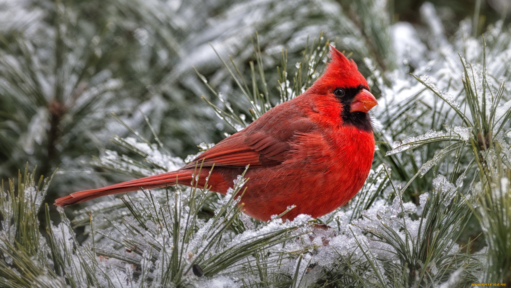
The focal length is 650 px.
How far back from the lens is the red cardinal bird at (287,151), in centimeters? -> 41.6 centimeters
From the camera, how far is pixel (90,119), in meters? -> 0.533 meters
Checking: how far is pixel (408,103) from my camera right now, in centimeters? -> 41.9 centimeters
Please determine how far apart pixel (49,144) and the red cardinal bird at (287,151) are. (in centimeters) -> 21.2 centimeters
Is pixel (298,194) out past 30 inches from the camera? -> no
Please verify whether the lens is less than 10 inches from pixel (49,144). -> no
